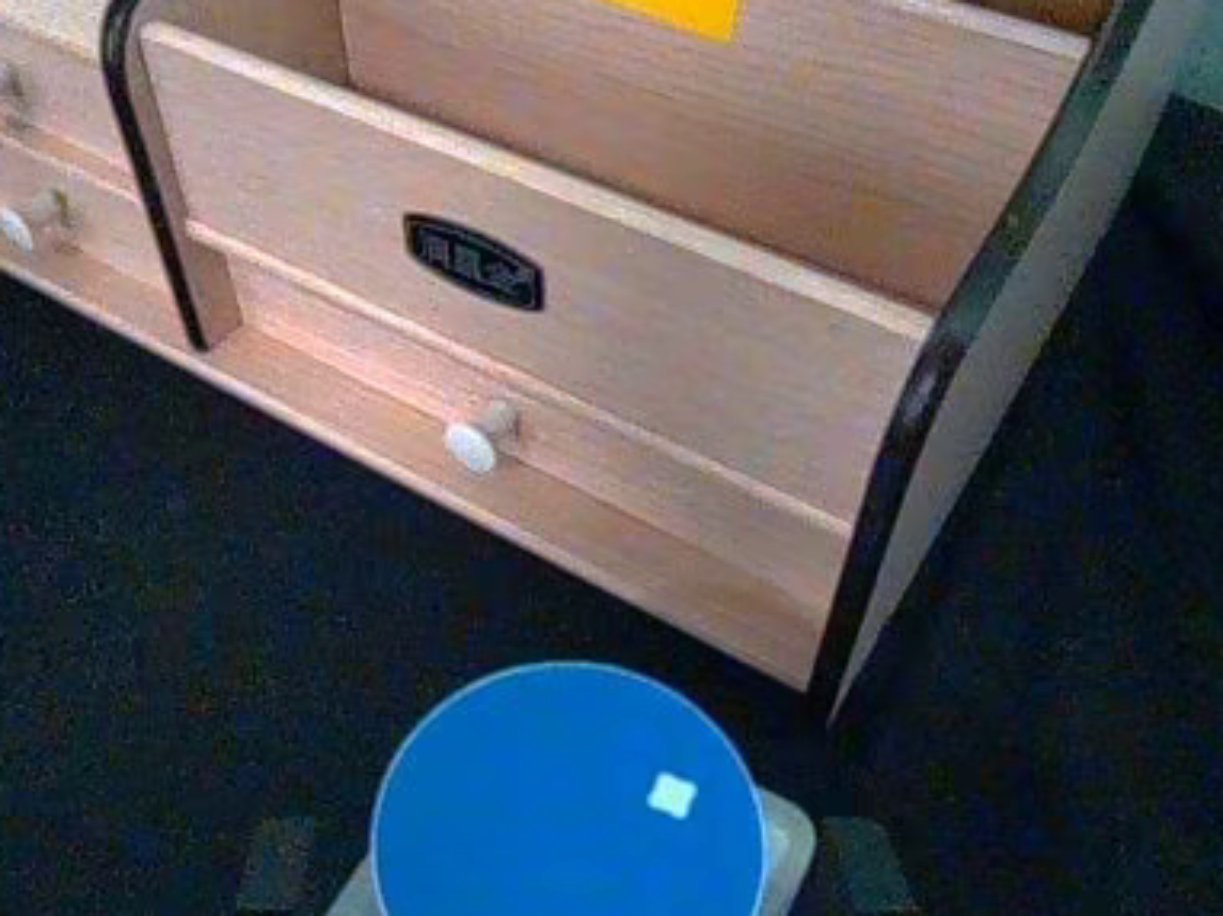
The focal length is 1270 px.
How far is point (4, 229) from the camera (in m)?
0.314
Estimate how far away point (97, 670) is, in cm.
25.6
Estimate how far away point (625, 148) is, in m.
0.266
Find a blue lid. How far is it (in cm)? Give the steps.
Position in the image: (565, 834)
Opposite edges: (372, 851), (763, 851)
Span in pixels = 763 − 372 = 391 px
Physical span ≈ 5.0 cm
Distance = focal length × physical span / span in pixels = 1270 × 5.0 / 391 = 16.2 cm
